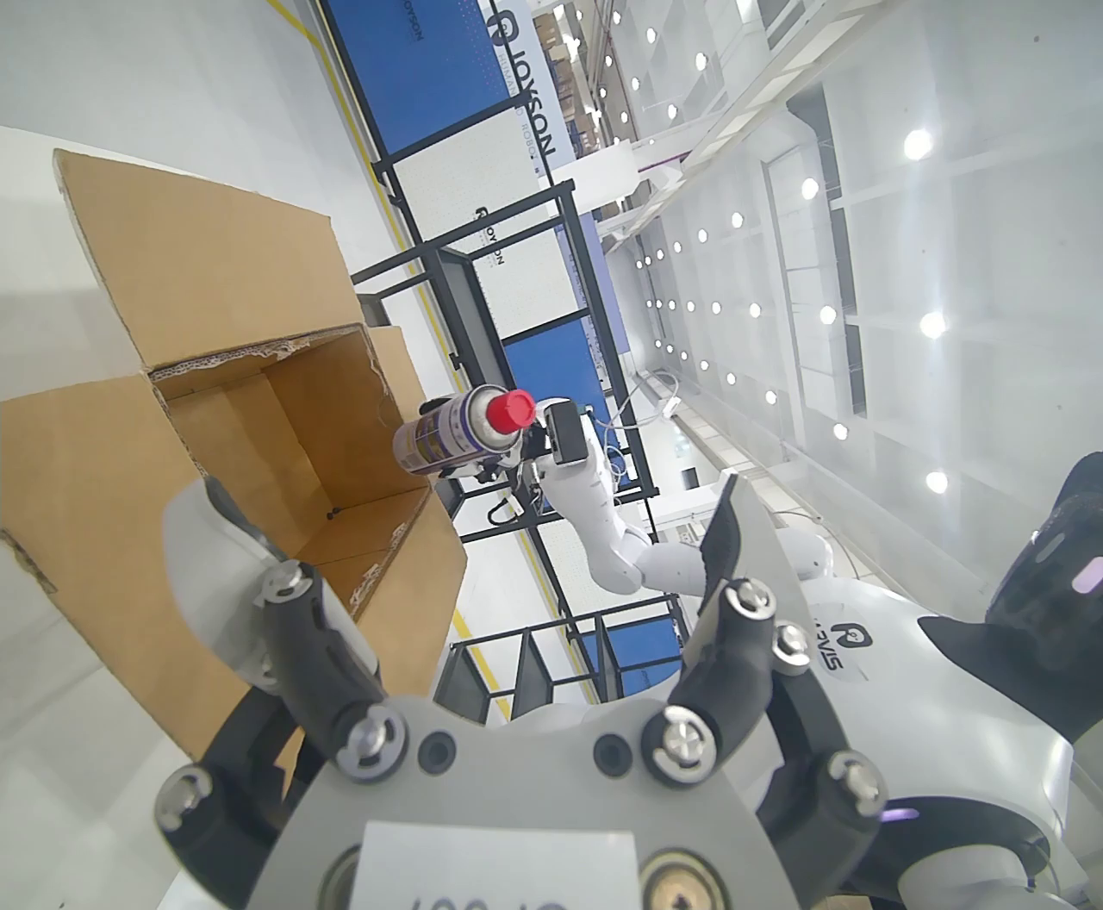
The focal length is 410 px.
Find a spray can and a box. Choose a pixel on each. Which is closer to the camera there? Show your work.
Spray can: pixel (480, 421), depth ≈ 35.8 cm
Box: pixel (265, 383), depth ≈ 52.2 cm
Compare the depths: 35.8 < 52.2
Closer: spray can
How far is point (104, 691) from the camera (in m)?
0.279
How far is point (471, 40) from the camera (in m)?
2.478
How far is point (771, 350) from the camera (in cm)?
525.9
